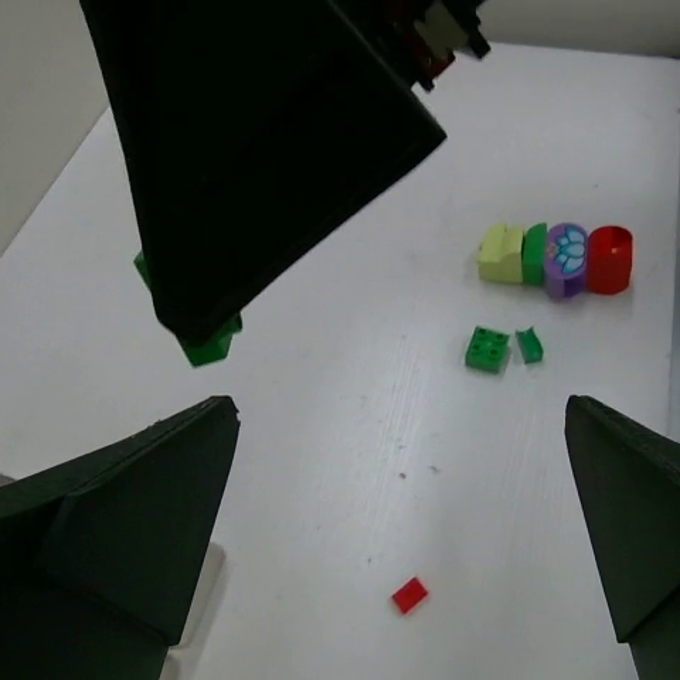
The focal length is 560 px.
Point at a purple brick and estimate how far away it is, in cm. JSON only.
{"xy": [565, 240], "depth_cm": 50.7}
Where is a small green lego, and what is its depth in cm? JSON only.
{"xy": [488, 350], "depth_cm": 48.6}
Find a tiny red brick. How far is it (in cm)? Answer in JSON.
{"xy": [411, 594], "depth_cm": 41.2}
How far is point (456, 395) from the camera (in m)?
0.487
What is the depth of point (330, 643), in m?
0.404
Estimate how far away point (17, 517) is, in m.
0.073
